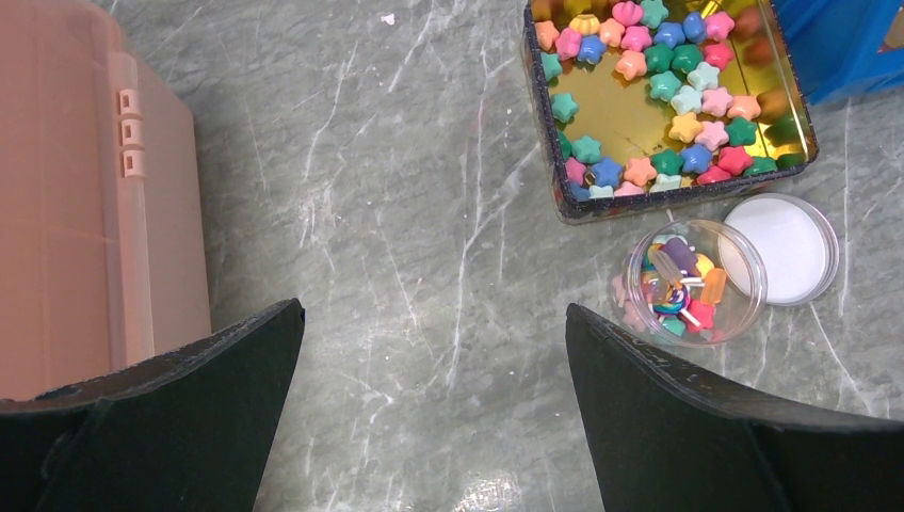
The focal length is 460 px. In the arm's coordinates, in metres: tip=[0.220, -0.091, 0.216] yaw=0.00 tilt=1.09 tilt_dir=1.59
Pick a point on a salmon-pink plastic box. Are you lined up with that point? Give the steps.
Salmon-pink plastic box: at (101, 239)
Spot straight below the gripper: (453, 337)
Gap right in the image ≈ -0.193 m
Gap up in the image ≈ 0.047 m
Image right, in the arm's axes = (cos(yaw), sin(yaw)) = (cos(0.00), sin(0.00)) = (1.000, 0.000)
Image up, in the arm's axes = (-sin(yaw), cos(yaw)) = (0.000, 1.000)
Move = gap right × image right + gap up × image up = -0.193 × (1.000, 0.000) + 0.047 × (0.000, 1.000) = (-0.193, 0.047) m
New position = tip + move = (0.220, -0.091) + (-0.193, 0.047) = (0.027, -0.044) m
Distance to move = √((-0.193)² + 0.047²) = 0.199 m
Lined up (within 0.02 m)? 0.199 ≥ 0.02, so no
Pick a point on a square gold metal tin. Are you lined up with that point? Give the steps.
Square gold metal tin: at (626, 120)
Spot straight below the gripper: (453, 337)
Gap right in the image ≈ 0.137 m
Gap up in the image ≈ 0.172 m
Image right, in the arm's axes = (cos(yaw), sin(yaw)) = (cos(0.00), sin(0.00)) = (1.000, 0.000)
Image up, in the arm's axes = (-sin(yaw), cos(yaw)) = (0.000, 1.000)
Move = gap right × image right + gap up × image up = 0.137 × (1.000, 0.000) + 0.172 × (0.000, 1.000) = (0.137, 0.172) m
New position = tip + move = (0.220, -0.091) + (0.137, 0.172) = (0.357, 0.081) m
Distance to move = √(0.137² + 0.172²) = 0.220 m
Lined up (within 0.02 m)? 0.220 ≥ 0.02, so no
